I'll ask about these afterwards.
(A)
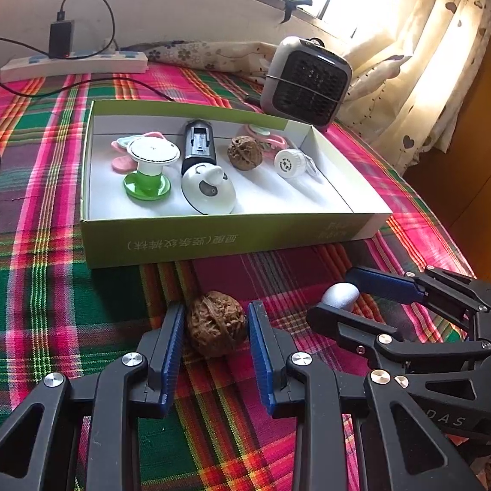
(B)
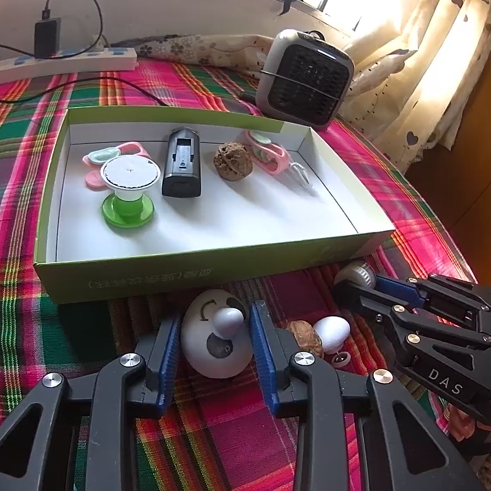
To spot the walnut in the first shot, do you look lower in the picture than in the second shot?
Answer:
Yes
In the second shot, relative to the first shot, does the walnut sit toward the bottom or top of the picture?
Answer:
Top
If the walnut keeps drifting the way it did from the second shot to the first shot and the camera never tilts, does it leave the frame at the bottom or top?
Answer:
Bottom
